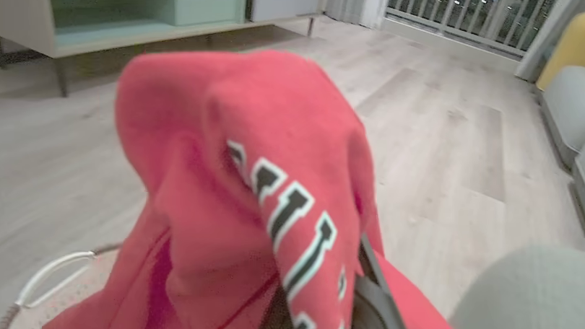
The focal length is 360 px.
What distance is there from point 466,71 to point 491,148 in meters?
1.736

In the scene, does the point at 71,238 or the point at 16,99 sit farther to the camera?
the point at 16,99

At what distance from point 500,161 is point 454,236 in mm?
748

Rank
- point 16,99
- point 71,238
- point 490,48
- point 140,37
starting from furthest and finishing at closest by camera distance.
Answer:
point 490,48
point 140,37
point 16,99
point 71,238

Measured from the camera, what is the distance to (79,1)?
5.345 feet

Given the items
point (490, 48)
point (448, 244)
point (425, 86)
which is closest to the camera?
point (448, 244)

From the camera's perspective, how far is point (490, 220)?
1.138m

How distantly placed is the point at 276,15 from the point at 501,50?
2.807 m

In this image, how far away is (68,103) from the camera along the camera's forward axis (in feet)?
4.321

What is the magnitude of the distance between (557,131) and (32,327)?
221.7 centimetres

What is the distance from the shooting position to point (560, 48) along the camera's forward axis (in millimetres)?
2538

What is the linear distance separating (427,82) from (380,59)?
46.7 cm

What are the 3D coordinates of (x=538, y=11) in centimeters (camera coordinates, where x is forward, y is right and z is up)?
(348.5, 252.7, 157.9)

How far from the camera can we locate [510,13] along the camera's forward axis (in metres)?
3.650

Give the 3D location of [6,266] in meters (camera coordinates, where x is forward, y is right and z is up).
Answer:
(0.730, -0.545, -0.197)

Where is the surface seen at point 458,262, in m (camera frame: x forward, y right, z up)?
(0.937, 0.454, -0.268)

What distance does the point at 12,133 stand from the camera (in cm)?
111.4

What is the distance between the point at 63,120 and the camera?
1218 mm

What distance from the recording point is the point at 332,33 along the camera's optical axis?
3253mm

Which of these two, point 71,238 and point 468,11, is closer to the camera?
point 71,238

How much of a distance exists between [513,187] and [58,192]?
4.968ft

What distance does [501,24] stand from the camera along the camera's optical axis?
3.720m

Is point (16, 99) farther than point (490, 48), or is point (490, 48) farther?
point (490, 48)
